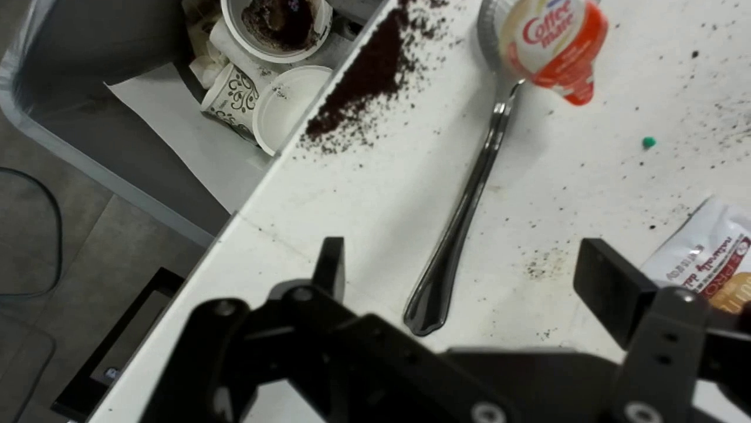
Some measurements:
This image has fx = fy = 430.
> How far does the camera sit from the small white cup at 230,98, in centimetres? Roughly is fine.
65 centimetres
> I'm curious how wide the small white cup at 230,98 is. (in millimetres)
71 millimetres
